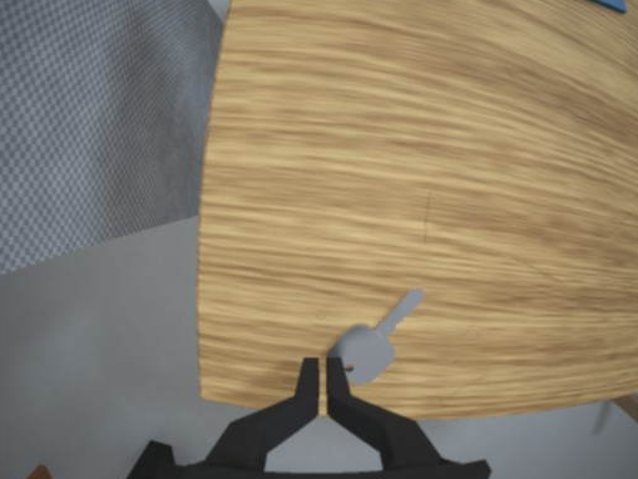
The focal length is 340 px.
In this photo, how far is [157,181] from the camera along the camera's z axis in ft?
2.253

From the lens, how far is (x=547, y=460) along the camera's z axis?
122.3 cm

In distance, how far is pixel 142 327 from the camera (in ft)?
3.669

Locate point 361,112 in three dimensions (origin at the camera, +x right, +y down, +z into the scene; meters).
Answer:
(0.017, -0.052, 0.130)

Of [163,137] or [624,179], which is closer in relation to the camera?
[624,179]

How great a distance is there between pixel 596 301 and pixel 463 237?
0.327 feet

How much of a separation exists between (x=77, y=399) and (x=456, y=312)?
177.8 cm

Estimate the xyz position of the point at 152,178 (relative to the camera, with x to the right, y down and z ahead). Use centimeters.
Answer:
(-36.2, -13.3, 66.2)

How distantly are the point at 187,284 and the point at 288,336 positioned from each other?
1.043 m

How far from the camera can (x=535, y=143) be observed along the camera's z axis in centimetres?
13.0

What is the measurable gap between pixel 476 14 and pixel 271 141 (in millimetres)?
115

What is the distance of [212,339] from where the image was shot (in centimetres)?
14.7

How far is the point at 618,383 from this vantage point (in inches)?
5.96

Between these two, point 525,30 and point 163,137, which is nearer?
point 525,30

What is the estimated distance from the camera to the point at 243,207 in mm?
137

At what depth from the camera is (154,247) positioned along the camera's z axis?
3.504ft
